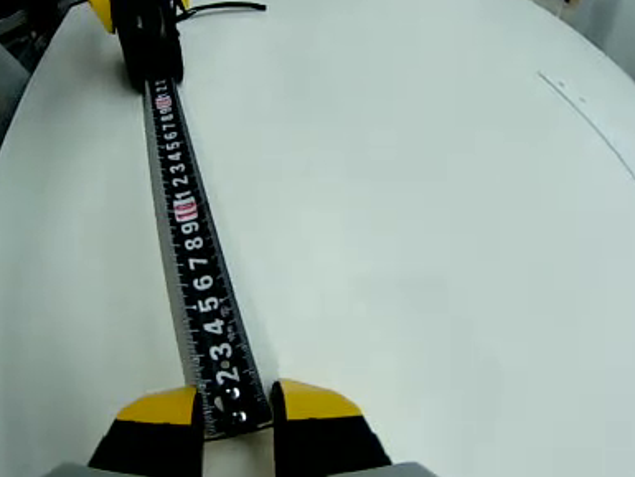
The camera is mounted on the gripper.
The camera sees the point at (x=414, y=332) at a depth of 15.4 centimetres.
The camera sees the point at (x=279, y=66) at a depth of 26.6 centimetres.
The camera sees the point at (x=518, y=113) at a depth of 28.0 centimetres.
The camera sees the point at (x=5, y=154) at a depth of 18.3 centimetres.
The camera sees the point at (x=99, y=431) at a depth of 10.8 centimetres.
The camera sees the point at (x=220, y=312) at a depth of 13.1 centimetres.
